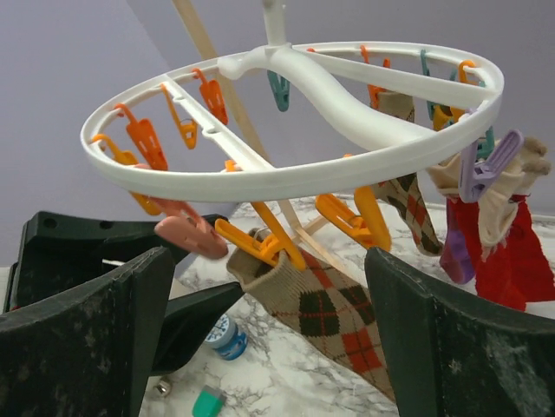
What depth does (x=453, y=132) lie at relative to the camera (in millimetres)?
168

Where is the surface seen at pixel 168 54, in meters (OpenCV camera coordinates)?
(-0.275, -0.386, 0.831)

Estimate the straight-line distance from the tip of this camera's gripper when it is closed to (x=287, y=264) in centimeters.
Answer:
5.5

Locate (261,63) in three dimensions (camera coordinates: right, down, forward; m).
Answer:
(-0.015, -0.120, 0.276)

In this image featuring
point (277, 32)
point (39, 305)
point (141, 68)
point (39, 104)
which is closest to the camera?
point (39, 305)

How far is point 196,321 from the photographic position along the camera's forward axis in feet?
0.710

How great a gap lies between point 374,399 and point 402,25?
54.8 centimetres

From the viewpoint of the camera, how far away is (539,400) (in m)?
0.053

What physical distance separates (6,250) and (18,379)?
753 millimetres

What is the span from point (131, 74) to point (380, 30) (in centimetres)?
57.5

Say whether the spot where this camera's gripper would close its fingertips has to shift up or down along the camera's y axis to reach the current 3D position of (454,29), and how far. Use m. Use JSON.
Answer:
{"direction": "up", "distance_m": 0.266}

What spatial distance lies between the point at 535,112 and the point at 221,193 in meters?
0.541

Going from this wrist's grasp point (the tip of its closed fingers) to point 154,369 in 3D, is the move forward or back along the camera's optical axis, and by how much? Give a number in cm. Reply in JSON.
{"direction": "forward", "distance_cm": 6.5}

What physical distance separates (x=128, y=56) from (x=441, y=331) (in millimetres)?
892

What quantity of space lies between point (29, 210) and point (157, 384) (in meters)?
0.424

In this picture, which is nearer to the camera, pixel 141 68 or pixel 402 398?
pixel 402 398

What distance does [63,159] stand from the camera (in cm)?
70.2

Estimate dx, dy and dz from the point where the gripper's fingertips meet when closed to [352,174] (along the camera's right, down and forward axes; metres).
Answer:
(0.039, -0.036, 0.006)

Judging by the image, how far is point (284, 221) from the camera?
0.883m

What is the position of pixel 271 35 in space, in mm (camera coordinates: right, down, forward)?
(-6, -135, 260)

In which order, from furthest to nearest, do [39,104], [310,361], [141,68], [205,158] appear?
[205,158]
[141,68]
[39,104]
[310,361]

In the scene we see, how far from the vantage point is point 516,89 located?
486 millimetres

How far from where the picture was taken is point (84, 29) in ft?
2.316

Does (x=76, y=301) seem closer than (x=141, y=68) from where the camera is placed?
Yes

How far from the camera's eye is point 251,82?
0.769 meters

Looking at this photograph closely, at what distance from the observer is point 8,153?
2.071 feet
